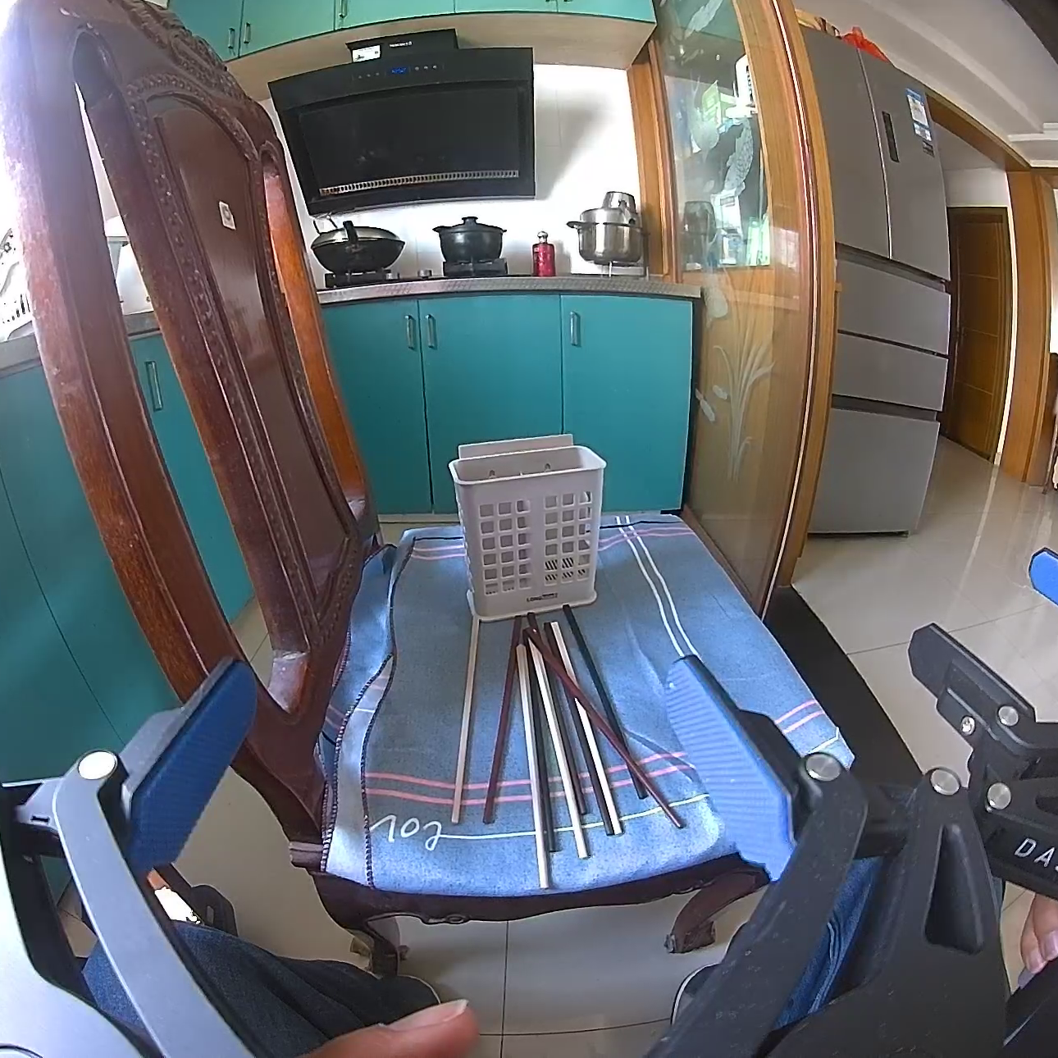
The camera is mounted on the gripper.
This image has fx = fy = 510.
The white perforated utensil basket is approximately 12.6 cm in width.
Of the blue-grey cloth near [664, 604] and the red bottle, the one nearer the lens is the blue-grey cloth.
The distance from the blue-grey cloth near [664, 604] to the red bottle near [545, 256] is 155.6 cm.
